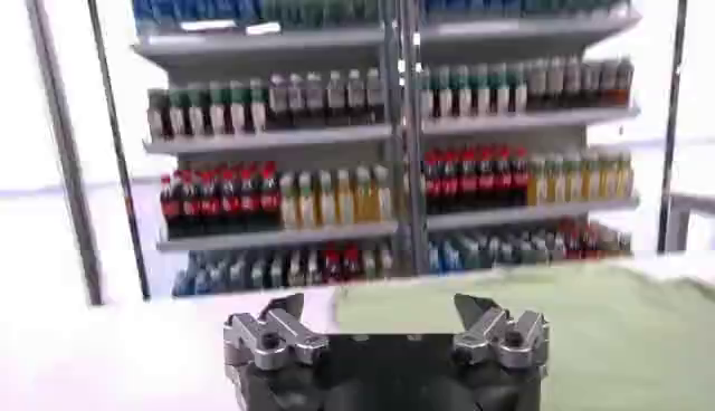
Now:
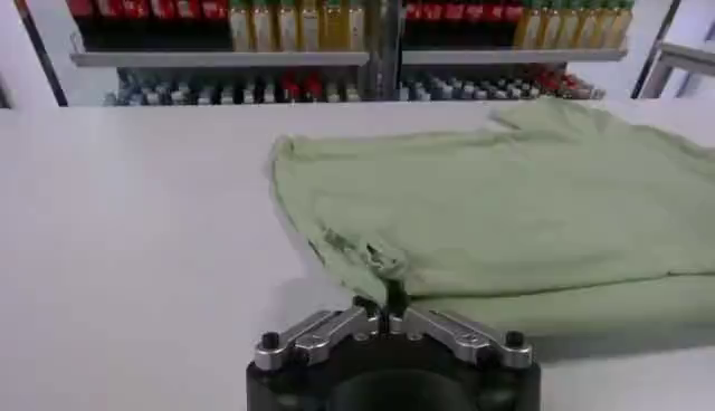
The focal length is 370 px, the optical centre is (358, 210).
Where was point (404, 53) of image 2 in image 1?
[429, 220]
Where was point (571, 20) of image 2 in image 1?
[576, 180]
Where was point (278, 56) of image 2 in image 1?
[320, 232]
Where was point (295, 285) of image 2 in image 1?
out of view
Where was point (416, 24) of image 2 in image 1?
[436, 196]
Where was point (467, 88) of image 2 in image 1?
[492, 244]
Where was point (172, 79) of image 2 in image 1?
[232, 255]
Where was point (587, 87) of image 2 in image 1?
[611, 232]
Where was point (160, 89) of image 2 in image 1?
[221, 265]
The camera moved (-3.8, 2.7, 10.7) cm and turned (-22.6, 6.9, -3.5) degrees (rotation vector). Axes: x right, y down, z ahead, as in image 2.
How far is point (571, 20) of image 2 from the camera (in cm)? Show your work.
Match in image 1: (576, 180)
Lens distortion: small
Without the rotation = (576, 180) rotated by (22.6, -6.9, 3.5) degrees = (545, 41)
Shift in x = 545 - 571 = -26 px
Pixels from centre = 545 - 358 = 187 px
Depth = (focal length * move right - pixels from centre * move ahead) / shift = (370 * (-3.8) - 187 * 10.7) / (-26) = (-1406 - 2000.9) / (-26) = -3406.9 / (-26) = 131.0 cm
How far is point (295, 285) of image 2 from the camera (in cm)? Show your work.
Match in image 1: out of view, so can't triangulate
Estimated depth ~ 26.1 cm
